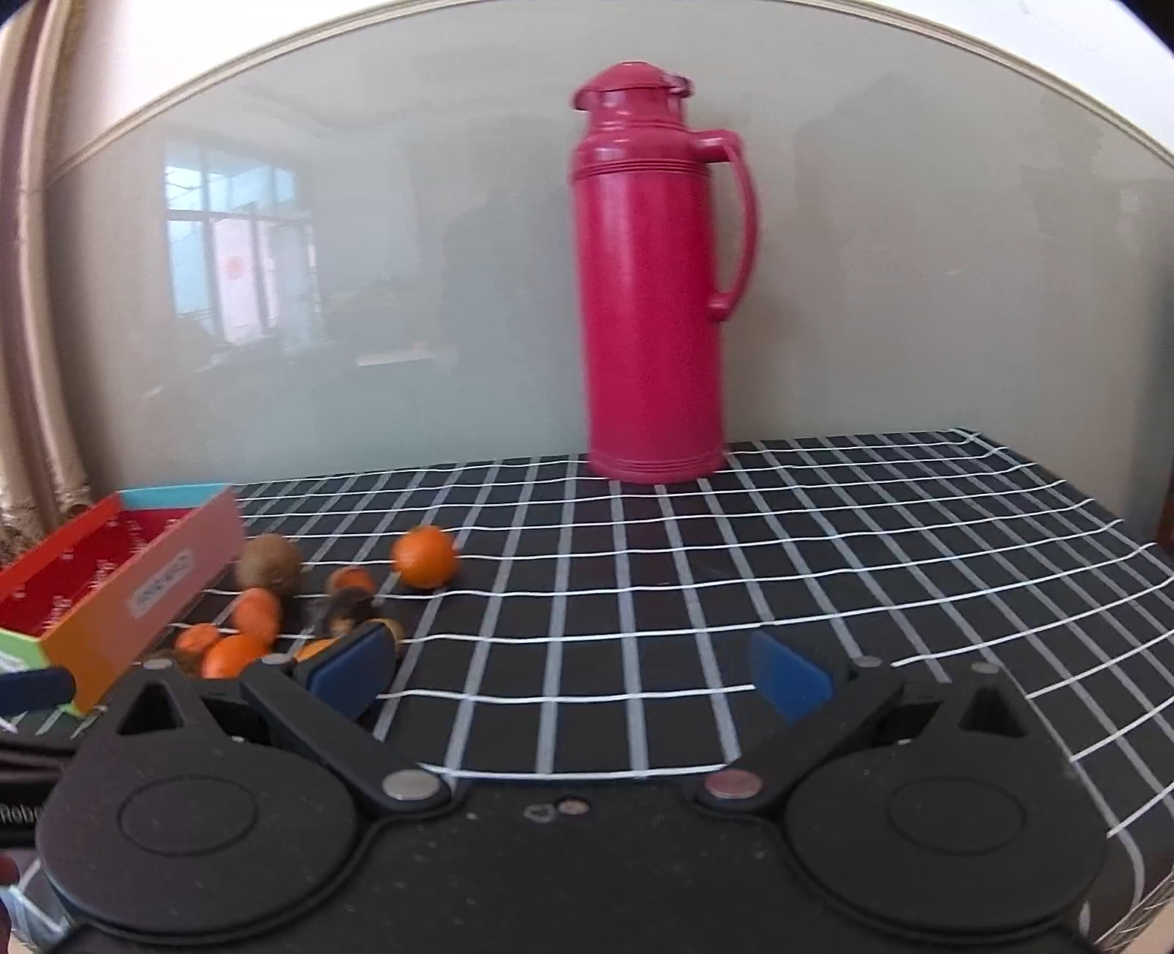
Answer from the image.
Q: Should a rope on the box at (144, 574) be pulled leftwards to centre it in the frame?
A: no
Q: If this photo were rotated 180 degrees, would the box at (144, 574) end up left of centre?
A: no
